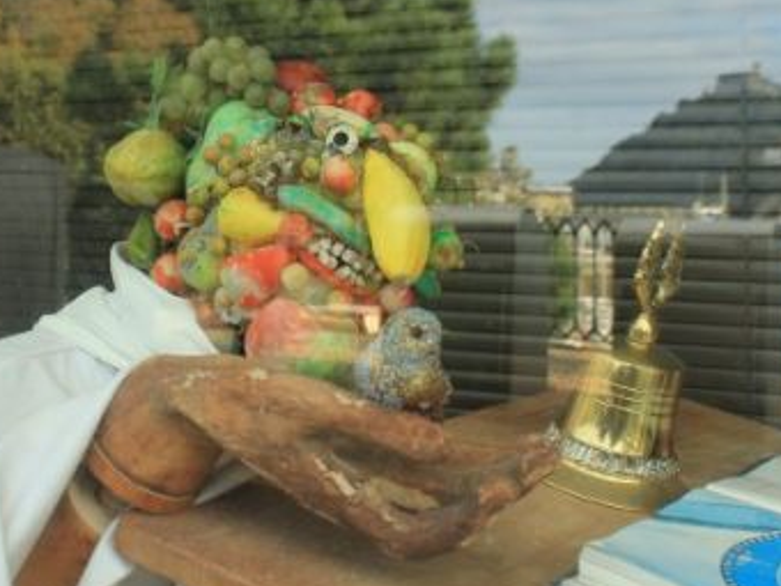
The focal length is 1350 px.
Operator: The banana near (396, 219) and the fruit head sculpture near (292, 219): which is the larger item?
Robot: The fruit head sculpture.
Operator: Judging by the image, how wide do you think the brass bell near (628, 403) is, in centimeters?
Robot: 6.5 cm.
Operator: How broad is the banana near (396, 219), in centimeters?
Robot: 3.9 cm.
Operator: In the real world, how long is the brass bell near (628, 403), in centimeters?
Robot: 18.6 cm.
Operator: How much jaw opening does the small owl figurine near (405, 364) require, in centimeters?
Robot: 6.0 cm.
